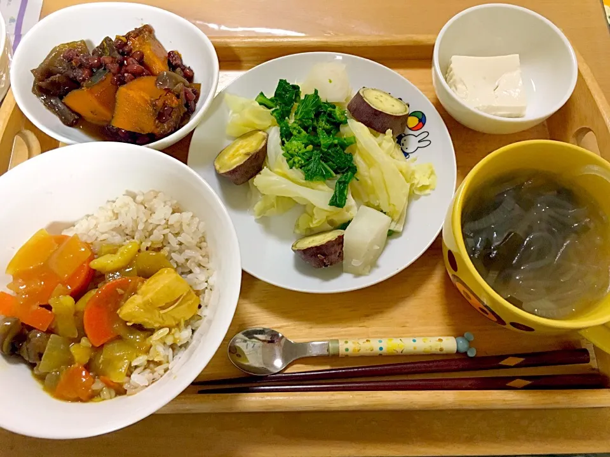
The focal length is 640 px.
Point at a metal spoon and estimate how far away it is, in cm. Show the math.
Position in the image: (286, 350)
Endpoints: (229, 352), (469, 344)
Apparent span = √((469 − 229)² + (352 − 344)²) = 240 px
Real span ≈ 13.3 cm
Distance = focal length × real span / apparent span = 640 × 13.3 / 240 = 35.5 cm
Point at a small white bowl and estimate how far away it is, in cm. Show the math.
Position in the image: (93, 35)
Endpoints: (13, 65), (215, 50)
Apparent span = √((215 − 13)² + (65 − 50)²) = 203 px
Real span ≈ 13.2 cm
Distance = focal length × real span / apparent span = 640 × 13.2 / 203 = 41.6 cm
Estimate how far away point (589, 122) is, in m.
0.395
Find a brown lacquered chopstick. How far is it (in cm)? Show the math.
Position in the image: (436, 384)
Endpoints: (201, 390), (604, 381)
Apparent span = √((604 − 201)² + (390 − 381)²) = 403 px
Real span ≈ 21.8 cm
Distance = focal length × real span / apparent span = 640 × 21.8 / 403 = 34.6 cm
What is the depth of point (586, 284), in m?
0.325
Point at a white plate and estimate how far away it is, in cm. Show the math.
Position in the image: (279, 229)
Endpoints: (190, 166), (455, 181)
Apparent span = √((455 − 190)² + (181 − 166)²) = 265 px
Real span ≈ 16.6 cm
Distance = focal length × real span / apparent span = 640 × 16.6 / 265 = 40.1 cm
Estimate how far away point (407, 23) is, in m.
0.472
